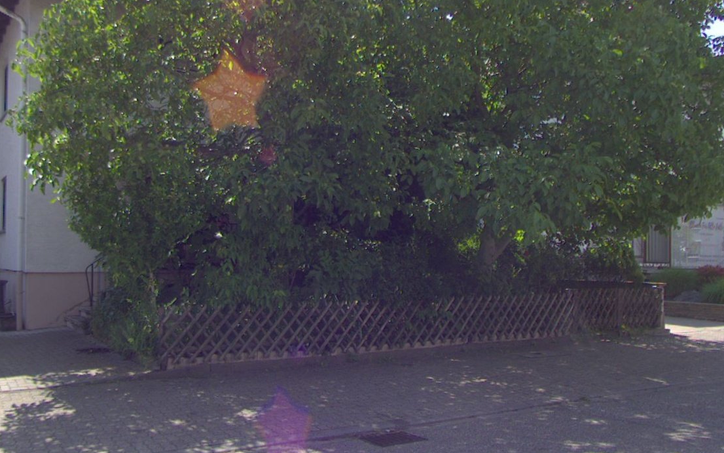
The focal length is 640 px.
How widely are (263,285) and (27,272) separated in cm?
584

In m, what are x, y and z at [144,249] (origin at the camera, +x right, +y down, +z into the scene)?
(-2.97, 0.30, 8.47)

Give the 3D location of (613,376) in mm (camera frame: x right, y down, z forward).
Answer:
(3299, 1925, 9012)

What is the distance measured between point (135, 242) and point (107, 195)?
70cm

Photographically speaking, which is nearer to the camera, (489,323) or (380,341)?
(380,341)

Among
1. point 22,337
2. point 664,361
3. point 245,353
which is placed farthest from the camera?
point 664,361

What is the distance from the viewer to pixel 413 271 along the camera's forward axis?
10.4 metres

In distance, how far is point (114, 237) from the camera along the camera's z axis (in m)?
8.31

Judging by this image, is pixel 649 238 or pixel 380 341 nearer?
pixel 380 341

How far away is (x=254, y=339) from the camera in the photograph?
8.92 m

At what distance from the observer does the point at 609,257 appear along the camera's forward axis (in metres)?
15.1

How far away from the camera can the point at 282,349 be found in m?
9.08

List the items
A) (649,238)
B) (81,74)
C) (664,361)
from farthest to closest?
(649,238)
(664,361)
(81,74)

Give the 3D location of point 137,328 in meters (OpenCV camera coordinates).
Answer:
(-3.04, 1.32, 8.39)

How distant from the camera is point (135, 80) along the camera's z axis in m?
7.55

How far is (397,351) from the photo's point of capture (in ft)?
32.7

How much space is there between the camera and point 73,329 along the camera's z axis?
1007cm

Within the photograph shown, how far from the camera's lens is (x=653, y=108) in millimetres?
9234

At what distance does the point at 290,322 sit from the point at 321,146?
2870 millimetres

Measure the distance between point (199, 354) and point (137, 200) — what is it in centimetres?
227

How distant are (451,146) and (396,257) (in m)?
2.06

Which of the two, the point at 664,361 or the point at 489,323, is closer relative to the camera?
the point at 664,361

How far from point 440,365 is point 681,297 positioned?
38.1ft
